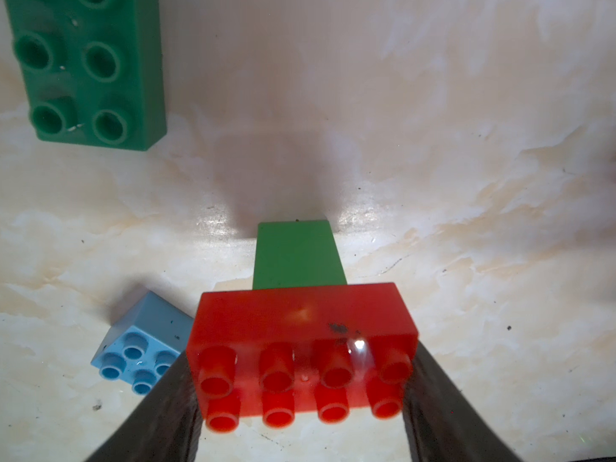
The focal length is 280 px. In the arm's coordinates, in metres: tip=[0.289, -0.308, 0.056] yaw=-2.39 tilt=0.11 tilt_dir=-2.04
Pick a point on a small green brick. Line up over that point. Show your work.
Small green brick: pixel (298, 254)
Spot straight below the gripper: (286, 268)
Error right in the picture ≈ 0.003 m
Error up in the picture ≈ 0.024 m
Picture right, in the arm's axes = (cos(yaw), sin(yaw)) = (cos(-2.39), sin(-2.39)) = (-0.731, -0.683)
Picture up, in the arm's axes = (-sin(yaw), cos(yaw)) = (0.683, -0.731)
Move = error right × picture right + error up × picture up = 0.003 × (-0.731, -0.683) + 0.024 × (0.683, -0.731) = (0.014, -0.020) m
Target = tip + move = (0.289, -0.308) + (0.014, -0.020) = (0.303, -0.328) m
Distance to move = √(0.014² + (-0.020)²) = 0.024 m
Lined up before the move (within 0.02 m)? 0.024 ≥ 0.02, so no
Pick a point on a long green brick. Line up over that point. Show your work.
Long green brick: pixel (85, 51)
Spot straight below the gripper: (286, 268)
Error right in the picture ≈ -0.053 m
Error up in the picture ≈ 0.088 m
Picture right, in the arm's axes = (cos(yaw), sin(yaw)) = (cos(-2.39), sin(-2.39)) = (-0.731, -0.683)
Picture up, in the arm's axes = (-sin(yaw), cos(yaw)) = (0.683, -0.731)
Move = error right × picture right + error up × picture up = -0.053 × (-0.731, -0.683) + 0.088 × (0.683, -0.731) = (0.099, -0.028) m
Target = tip + move = (0.289, -0.308) + (0.099, -0.028) = (0.388, -0.336) m
Distance to move = √(0.099² + (-0.028)²) = 0.103 m
Lined up before the move (within 0.02 m)? 0.103 ≥ 0.02, so no
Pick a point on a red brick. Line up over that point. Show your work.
Red brick: pixel (302, 320)
Spot straight below the gripper: (286, 268)
Error right in the picture ≈ 0.001 m
Error up in the picture ≈ 0.032 m (as if seen from straight overhead; perspective puts the point's pixel below the landing spot)
Picture right, in the arm's axes = (cos(yaw), sin(yaw)) = (cos(-2.39), sin(-2.39)) = (-0.731, -0.683)
Picture up, in the arm's axes = (-sin(yaw), cos(yaw)) = (0.683, -0.731)
Move = error right × picture right + error up × picture up = 0.001 × (-0.731, -0.683) + 0.032 × (0.683, -0.731) = (0.021, -0.024) m
Target = tip + move = (0.289, -0.308) + (0.021, -0.024) = (0.310, -0.332) m
Distance to move = √(0.021² + (-0.024)²) = 0.032 m
Lined up before the move (within 0.02 m)? 0.032 ≥ 0.02, so no
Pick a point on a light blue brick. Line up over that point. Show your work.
Light blue brick: pixel (140, 343)
Spot straight below the gripper: (286, 268)
Error right in the picture ≈ -0.064 m
Error up in the picture ≈ -0.017 m
Picture right, in the arm's axes = (cos(yaw), sin(yaw)) = (cos(-2.39), sin(-2.39)) = (-0.731, -0.683)
Picture up, in the arm's axes = (-sin(yaw), cos(yaw)) = (0.683, -0.731)
Move = error right × picture right + error up × picture up = -0.064 × (-0.731, -0.683) + (-0.017) × (0.683, -0.731) = (0.035, 0.056) m
Target = tip + move = (0.289, -0.308) + (0.035, 0.056) = (0.324, -0.252) m
Distance to move = √(0.035² + 0.056²) = 0.066 m
Lined up before the move (within 0.02 m)? 0.066 ≥ 0.02, so no
